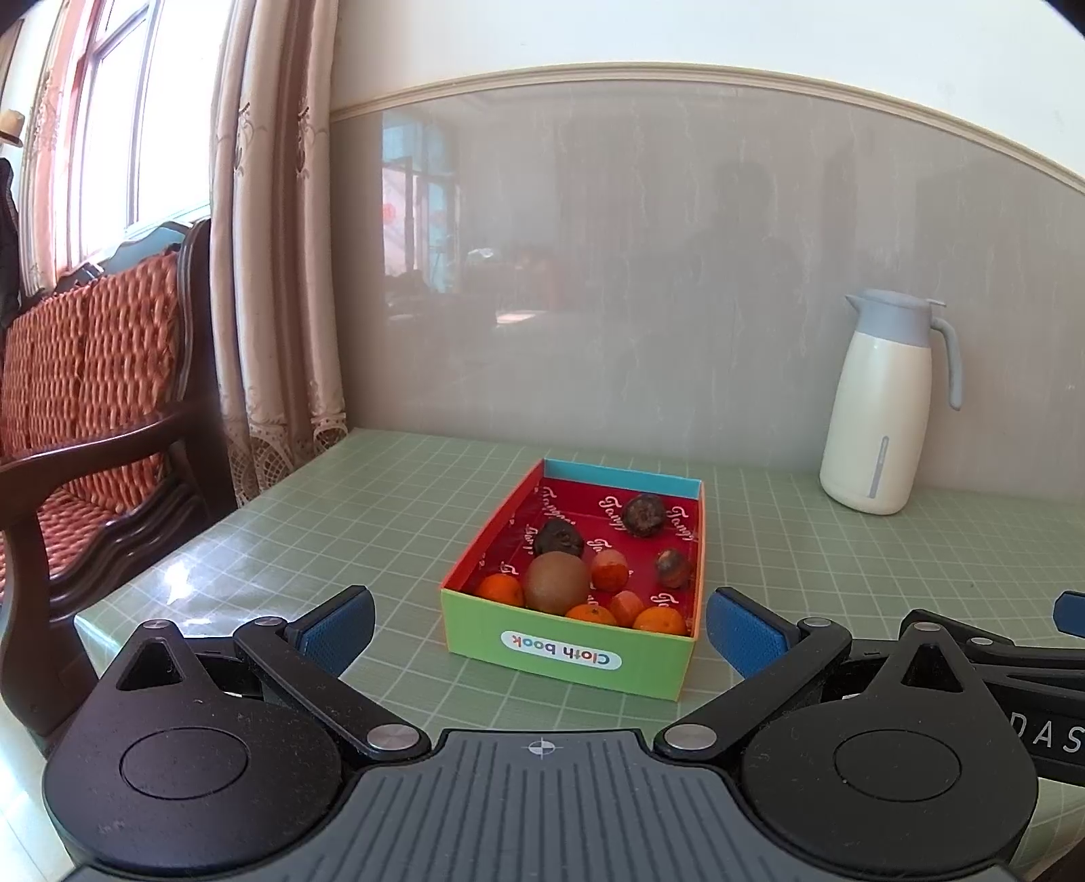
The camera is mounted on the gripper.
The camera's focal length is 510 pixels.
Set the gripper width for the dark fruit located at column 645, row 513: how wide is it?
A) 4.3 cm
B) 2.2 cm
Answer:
A
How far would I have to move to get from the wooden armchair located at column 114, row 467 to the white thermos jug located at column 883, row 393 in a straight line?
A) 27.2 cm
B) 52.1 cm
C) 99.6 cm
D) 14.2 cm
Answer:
C
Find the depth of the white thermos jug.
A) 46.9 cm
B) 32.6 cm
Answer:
A
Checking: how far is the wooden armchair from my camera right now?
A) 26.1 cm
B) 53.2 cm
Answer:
B
